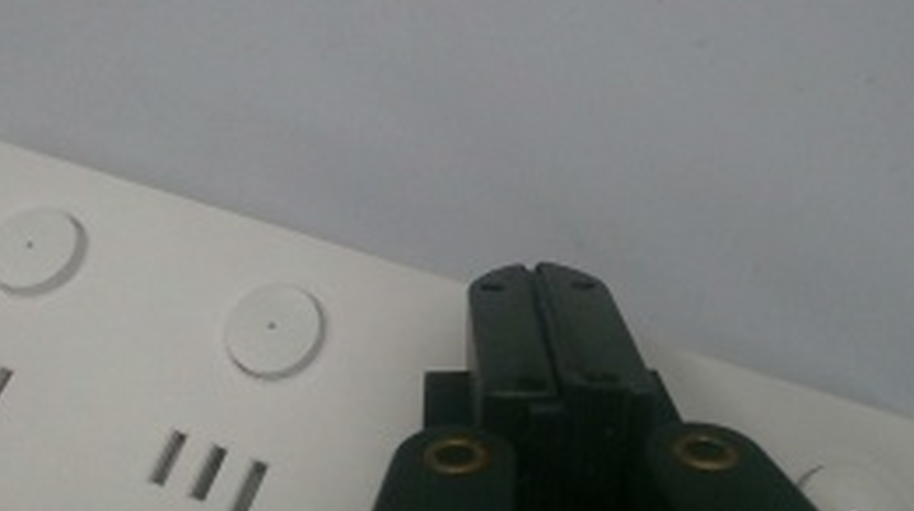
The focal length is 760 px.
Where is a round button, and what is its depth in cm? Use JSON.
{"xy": [36, 246], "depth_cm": 11.8}
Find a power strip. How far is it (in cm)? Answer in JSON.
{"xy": [64, 383], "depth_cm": 11.0}
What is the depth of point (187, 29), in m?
0.177
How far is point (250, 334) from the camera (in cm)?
11.1
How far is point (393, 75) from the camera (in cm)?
17.0
